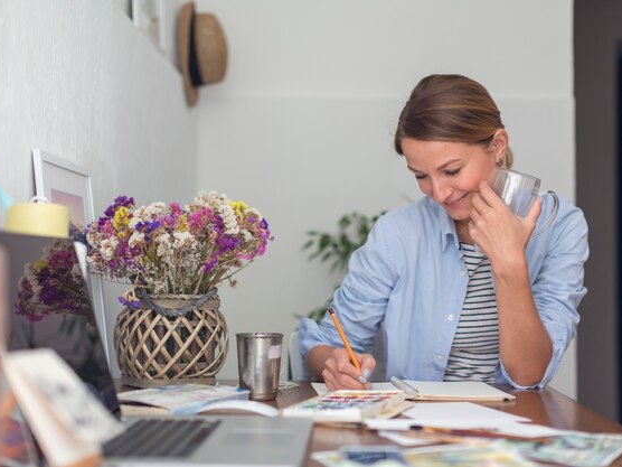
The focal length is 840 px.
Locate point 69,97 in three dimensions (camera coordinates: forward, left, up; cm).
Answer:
(171, 49, 27)

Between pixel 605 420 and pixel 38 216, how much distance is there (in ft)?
2.88

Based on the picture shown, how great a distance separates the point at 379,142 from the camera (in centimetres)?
341

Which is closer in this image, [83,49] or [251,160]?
[83,49]

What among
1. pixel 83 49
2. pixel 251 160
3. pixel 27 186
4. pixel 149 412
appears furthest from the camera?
pixel 251 160

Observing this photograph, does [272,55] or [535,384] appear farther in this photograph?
[272,55]

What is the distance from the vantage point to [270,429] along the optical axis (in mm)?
1069

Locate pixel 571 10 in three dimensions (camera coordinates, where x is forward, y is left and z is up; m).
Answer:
(3.46, -1.07, 0.92)

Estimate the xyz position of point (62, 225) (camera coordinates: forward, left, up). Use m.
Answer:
(1.18, 0.35, 0.01)

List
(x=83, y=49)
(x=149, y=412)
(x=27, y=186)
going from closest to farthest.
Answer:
(x=149, y=412) < (x=27, y=186) < (x=83, y=49)

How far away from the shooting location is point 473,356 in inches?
75.3

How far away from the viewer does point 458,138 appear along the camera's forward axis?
1.81m

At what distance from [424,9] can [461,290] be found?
6.08 ft

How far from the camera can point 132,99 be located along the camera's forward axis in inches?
91.8

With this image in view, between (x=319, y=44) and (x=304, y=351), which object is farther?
(x=319, y=44)

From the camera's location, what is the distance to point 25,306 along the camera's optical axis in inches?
40.1

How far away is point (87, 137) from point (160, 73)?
3.15ft

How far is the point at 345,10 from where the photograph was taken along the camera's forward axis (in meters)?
3.44

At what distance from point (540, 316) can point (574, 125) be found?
2.00m

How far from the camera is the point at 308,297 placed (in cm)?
339

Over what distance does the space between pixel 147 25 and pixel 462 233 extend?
127cm

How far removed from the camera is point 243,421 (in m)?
1.13

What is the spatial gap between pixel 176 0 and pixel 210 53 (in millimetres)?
263
